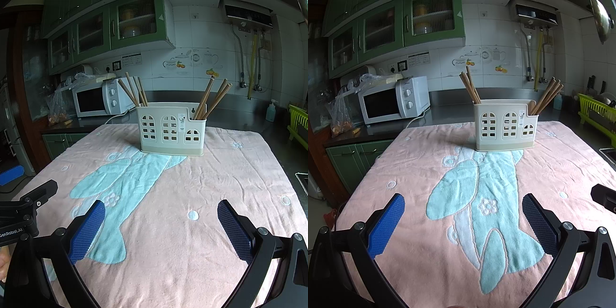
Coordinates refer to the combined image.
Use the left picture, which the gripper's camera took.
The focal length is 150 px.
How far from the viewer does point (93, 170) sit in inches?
15.44

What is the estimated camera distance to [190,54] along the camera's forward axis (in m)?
0.898

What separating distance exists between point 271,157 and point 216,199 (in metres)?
0.298

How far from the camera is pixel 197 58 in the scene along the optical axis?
899 millimetres

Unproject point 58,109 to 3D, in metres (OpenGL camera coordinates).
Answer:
(-0.837, 0.397, -1.044)

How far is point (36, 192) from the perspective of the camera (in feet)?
0.365

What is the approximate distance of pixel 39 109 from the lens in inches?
42.39

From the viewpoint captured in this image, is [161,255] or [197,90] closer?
[161,255]

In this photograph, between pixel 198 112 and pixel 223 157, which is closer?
pixel 198 112

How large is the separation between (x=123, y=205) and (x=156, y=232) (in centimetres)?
9.3

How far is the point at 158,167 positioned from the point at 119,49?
33.68 inches

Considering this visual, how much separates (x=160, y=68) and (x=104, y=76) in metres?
0.440

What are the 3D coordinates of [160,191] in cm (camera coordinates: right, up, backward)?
(1.4, -8.1, -30.7)

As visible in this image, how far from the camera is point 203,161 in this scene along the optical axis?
38.8cm

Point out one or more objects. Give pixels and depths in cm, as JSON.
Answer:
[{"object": "microwave", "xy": [101, 99], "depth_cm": 90.5}]

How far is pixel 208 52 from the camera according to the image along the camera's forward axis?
0.842 m

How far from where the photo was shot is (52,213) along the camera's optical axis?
0.841 ft
